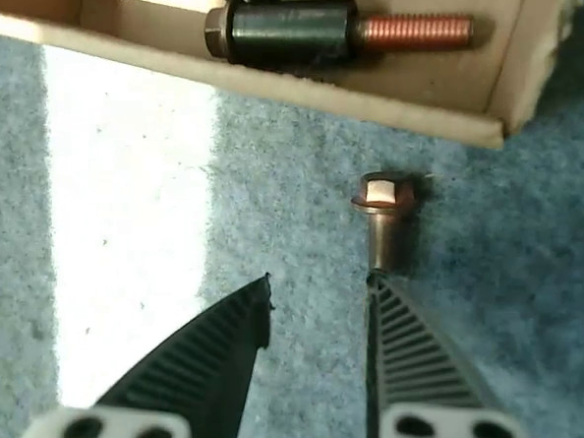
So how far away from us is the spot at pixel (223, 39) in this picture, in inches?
Roughly 5.1 inches.

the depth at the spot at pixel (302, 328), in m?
Roughly 0.159 metres.

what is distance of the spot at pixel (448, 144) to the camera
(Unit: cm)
Roughly 13.2 centimetres.

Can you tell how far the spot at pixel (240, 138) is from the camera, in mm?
Roughly 155 millimetres.

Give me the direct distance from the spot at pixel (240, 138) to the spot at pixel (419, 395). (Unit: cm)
Roughly 10.4 centimetres.

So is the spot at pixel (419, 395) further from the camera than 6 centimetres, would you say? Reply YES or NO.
YES.

